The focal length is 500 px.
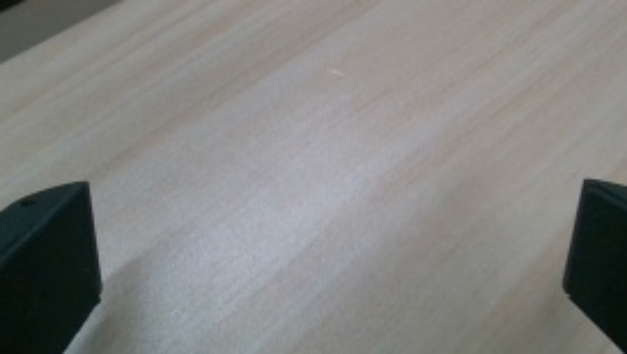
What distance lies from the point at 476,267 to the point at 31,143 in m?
0.120

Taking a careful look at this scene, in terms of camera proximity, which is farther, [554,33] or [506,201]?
[554,33]

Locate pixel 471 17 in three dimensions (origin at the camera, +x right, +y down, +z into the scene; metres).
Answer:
(0.053, -0.054, 0.169)

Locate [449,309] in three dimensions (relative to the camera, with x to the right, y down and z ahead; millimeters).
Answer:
(33, 32, 124)

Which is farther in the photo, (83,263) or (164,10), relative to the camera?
(164,10)

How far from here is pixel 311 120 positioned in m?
0.142

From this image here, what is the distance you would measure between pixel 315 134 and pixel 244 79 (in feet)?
0.090

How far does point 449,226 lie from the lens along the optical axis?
0.438 ft

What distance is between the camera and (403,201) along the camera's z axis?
0.443ft

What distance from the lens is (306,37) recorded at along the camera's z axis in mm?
156

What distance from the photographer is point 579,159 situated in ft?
0.486

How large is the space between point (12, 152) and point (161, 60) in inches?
1.89

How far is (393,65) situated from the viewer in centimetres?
15.5

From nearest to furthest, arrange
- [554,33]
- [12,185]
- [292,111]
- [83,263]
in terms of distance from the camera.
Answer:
[83,263] → [12,185] → [292,111] → [554,33]

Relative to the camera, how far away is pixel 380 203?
0.439 feet

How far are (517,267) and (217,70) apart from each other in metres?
0.099

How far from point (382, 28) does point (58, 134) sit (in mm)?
103

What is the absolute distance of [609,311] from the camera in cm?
8.5

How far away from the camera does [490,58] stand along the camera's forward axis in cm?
16.1

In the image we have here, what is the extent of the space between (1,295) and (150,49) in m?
0.100

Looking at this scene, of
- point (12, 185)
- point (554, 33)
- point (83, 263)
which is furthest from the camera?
point (554, 33)

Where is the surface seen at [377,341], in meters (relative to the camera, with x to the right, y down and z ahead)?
(0.015, 0.038, 0.118)

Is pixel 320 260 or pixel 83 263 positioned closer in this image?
pixel 83 263
